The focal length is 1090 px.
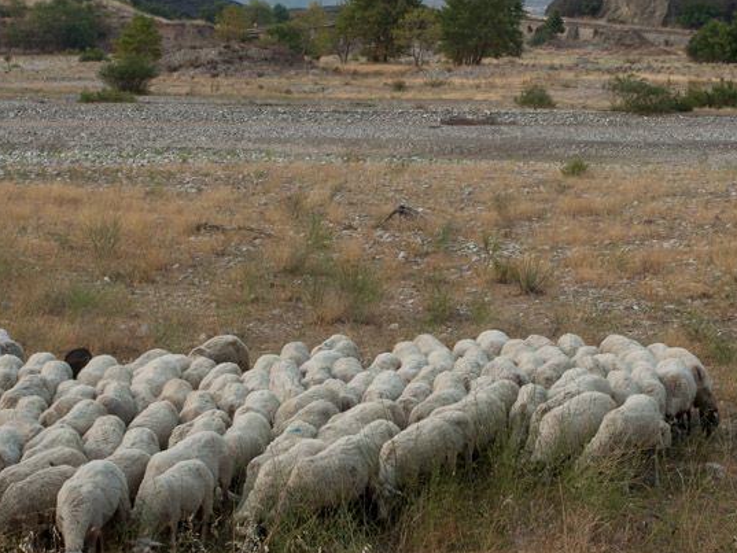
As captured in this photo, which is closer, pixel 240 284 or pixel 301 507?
pixel 301 507

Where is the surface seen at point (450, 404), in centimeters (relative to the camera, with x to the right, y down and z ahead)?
(53, 81, 693)

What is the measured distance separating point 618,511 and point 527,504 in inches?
20.2

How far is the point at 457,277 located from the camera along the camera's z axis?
12.4m

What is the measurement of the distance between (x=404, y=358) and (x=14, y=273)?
5710mm

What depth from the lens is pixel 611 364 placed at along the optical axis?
7886 millimetres

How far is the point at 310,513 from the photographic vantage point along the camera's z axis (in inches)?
225

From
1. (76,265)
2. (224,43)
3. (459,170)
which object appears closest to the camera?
(76,265)

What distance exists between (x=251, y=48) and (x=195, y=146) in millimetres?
34452

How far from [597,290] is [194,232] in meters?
5.48

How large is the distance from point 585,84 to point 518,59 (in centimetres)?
3029

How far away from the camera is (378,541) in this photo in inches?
235

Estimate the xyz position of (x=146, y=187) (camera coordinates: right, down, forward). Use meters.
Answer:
(-3.65, -1.48, 18.14)

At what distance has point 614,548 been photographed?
18.7 feet

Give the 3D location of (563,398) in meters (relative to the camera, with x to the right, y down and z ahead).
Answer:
(1.26, 0.79, 6.98)

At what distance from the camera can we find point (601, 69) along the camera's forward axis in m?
60.2

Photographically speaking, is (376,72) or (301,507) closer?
(301,507)

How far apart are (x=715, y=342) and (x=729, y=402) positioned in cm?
143

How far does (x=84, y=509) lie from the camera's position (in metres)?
5.50

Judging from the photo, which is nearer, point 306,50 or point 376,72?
point 376,72

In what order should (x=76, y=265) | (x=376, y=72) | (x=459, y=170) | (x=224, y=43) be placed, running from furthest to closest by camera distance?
(x=224, y=43), (x=376, y=72), (x=459, y=170), (x=76, y=265)

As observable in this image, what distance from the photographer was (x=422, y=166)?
20.6m

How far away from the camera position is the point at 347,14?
66189 millimetres
